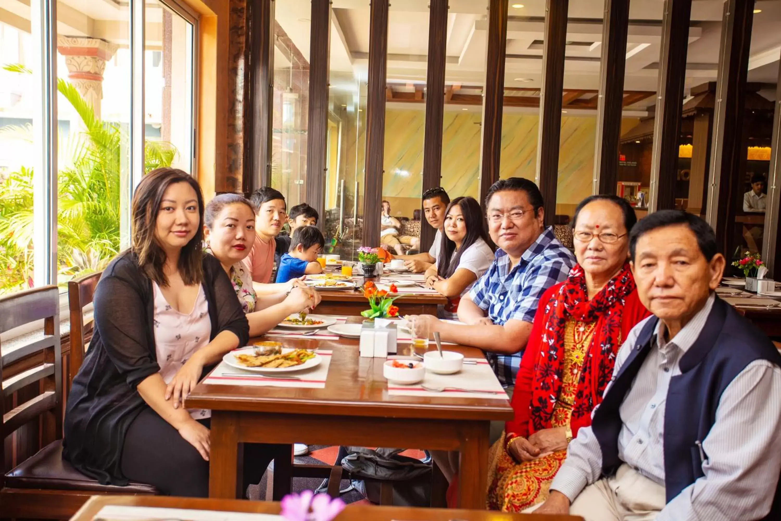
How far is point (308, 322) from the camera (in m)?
2.643
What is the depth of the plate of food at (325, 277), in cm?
418.4
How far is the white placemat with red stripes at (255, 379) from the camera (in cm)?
179.4
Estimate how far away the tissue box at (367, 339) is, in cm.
209.4
